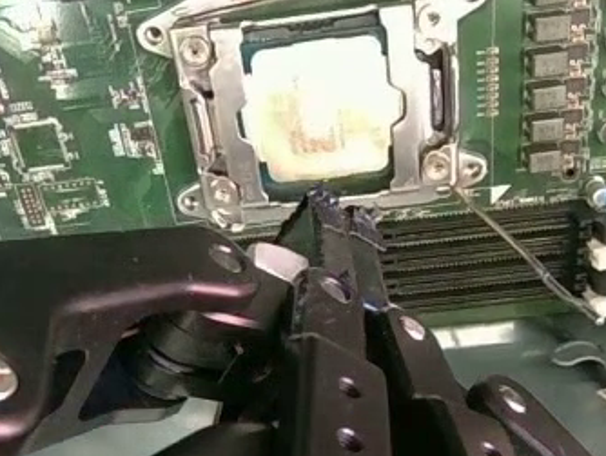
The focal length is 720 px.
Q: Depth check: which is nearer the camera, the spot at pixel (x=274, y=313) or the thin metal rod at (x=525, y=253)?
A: spot at pixel (x=274, y=313)
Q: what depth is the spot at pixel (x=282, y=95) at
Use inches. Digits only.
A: 8.6
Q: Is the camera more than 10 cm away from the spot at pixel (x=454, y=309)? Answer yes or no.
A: Yes
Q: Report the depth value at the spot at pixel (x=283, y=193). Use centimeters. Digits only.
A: 23.7
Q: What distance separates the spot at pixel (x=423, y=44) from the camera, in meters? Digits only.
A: 0.218
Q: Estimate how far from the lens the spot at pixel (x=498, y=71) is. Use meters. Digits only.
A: 0.223
